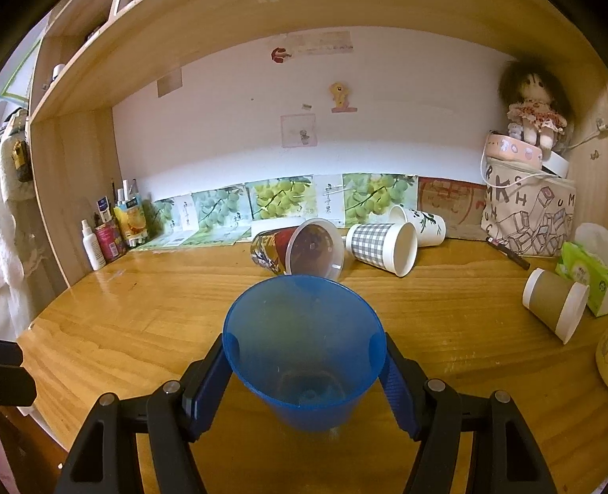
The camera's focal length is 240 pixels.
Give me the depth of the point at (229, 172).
20.4 inches
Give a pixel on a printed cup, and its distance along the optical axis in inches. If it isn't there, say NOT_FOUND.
(297, 251), 10.6 inches
